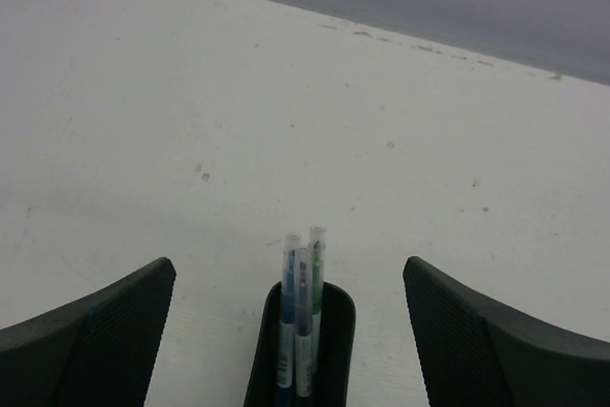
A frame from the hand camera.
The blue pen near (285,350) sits 3.9in from the gripper's fingertips.
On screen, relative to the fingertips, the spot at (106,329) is lower.
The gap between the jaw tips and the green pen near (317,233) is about 7.9in.
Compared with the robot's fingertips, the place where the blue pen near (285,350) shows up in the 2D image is lower.
